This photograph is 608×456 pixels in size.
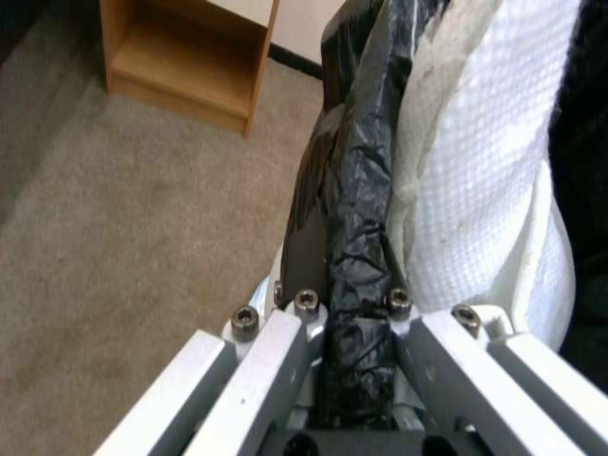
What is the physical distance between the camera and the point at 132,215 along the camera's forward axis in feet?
2.331

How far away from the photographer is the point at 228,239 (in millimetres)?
781

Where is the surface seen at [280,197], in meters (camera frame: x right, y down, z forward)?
(-0.059, -0.068, 0.911)

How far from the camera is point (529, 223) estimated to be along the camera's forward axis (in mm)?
137

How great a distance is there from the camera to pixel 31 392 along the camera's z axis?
50.3 cm

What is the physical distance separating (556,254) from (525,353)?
119mm

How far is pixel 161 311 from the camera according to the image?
641 millimetres

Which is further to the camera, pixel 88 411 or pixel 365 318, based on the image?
pixel 88 411

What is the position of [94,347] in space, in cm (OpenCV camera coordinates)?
(-38.1, 16.4, 56.6)

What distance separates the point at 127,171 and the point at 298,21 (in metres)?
0.720

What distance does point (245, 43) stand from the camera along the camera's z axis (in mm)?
1057

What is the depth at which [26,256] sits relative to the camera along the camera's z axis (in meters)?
0.592

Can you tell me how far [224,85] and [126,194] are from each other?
1.244 ft

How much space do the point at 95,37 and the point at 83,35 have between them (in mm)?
30

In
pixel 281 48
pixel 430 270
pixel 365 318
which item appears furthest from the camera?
pixel 281 48

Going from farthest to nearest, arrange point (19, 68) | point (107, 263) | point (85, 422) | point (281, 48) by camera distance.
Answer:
point (281, 48) → point (19, 68) → point (107, 263) → point (85, 422)

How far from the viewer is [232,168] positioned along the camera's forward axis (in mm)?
888

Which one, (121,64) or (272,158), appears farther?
(272,158)

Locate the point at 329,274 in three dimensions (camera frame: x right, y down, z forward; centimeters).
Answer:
(0.9, 1.1, 9.8)

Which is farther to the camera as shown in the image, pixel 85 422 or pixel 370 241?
pixel 85 422

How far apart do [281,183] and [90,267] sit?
0.511 metres

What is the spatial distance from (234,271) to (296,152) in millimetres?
407

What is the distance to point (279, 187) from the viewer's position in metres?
0.928
